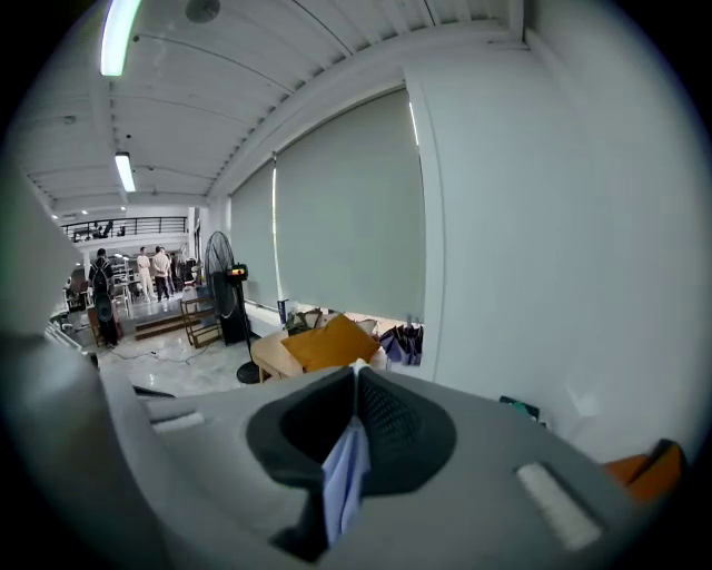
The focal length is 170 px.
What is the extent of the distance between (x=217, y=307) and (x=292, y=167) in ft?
5.39

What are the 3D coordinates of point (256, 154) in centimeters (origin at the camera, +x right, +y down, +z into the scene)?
(-139.1, -180.7, 175.0)

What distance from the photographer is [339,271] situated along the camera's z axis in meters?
1.41

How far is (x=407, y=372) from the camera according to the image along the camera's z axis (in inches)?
40.72

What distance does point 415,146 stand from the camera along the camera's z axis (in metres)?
0.90

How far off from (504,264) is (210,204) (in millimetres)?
5095

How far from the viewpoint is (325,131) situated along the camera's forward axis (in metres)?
1.26

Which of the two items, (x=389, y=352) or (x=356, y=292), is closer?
(x=389, y=352)

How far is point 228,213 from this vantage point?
2.75 metres

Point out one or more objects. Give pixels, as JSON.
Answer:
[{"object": "blue cloth", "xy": [345, 473]}]

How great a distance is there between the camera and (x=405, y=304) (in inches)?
44.78

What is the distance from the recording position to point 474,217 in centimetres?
71.1

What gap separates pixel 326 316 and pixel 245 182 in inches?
104.16

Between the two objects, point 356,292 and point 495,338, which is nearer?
point 495,338

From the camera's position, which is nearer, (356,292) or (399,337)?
(399,337)

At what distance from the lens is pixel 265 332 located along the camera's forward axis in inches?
79.20

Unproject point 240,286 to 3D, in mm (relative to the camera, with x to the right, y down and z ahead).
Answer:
(-1155, 9, 1467)

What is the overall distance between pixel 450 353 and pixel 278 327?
1.71 meters
